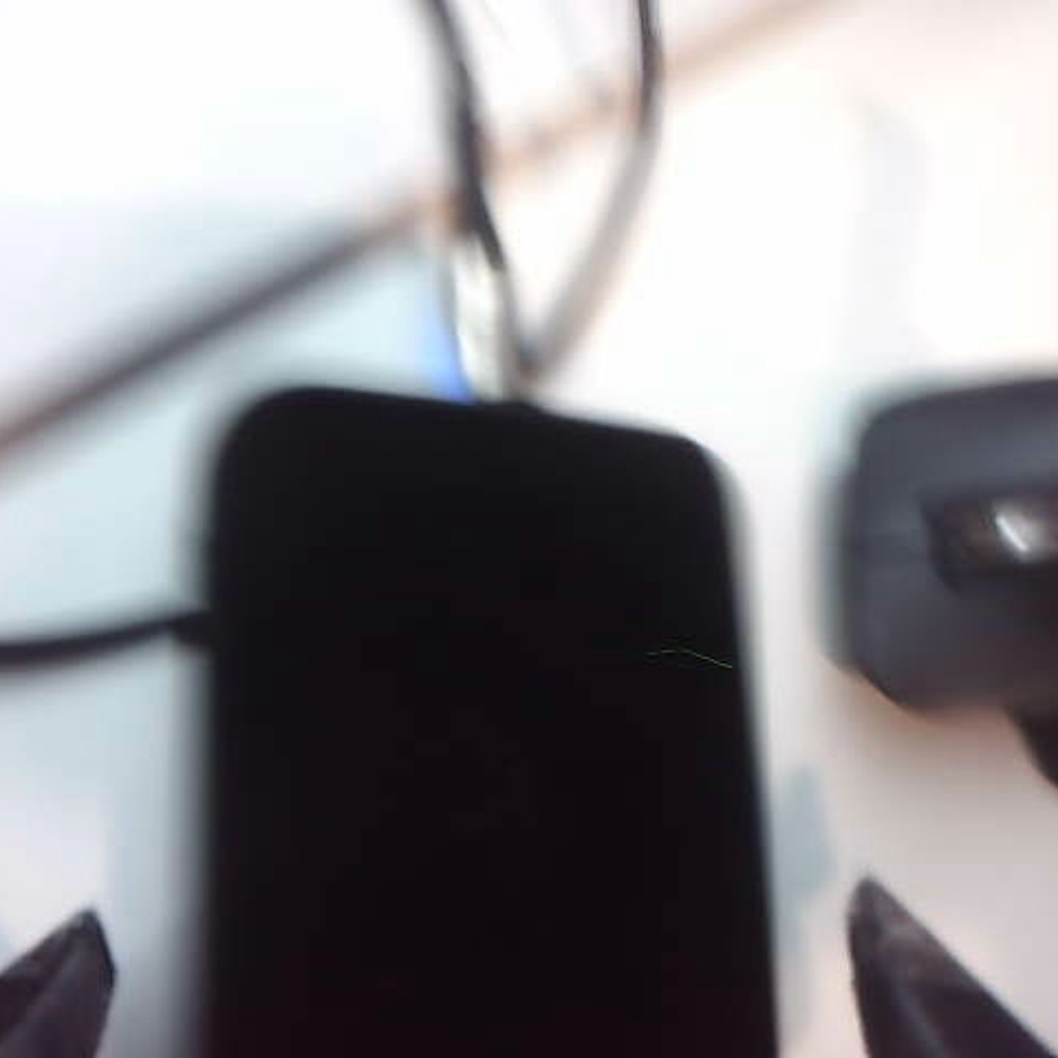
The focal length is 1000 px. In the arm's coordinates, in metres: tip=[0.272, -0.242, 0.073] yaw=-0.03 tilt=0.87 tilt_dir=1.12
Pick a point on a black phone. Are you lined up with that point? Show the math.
Black phone: pixel (483, 794)
Spot straight below the gripper: (375, 897)
Gap right in the image ≈ 0.014 m
Gap up in the image ≈ 0.013 m
Image right, in the arm's axes = (cos(yaw), sin(yaw)) = (cos(-0.03), sin(-0.03)) = (1.000, -0.030)
Image up, in the arm's axes = (-sin(yaw), cos(yaw)) = (0.030, 1.000)
Move = gap right × image right + gap up × image up = 0.014 × (1.000, -0.030) + 0.013 × (0.030, 1.000) = (0.014, 0.013) m
Goal = tip + move = (0.272, -0.242) + (0.014, 0.013) = (0.286, -0.229) m
Distance to move = √(0.014² + 0.013²) = 0.019 m
Lined up (within 0.02 m)? 0.019 < 0.02, so yes
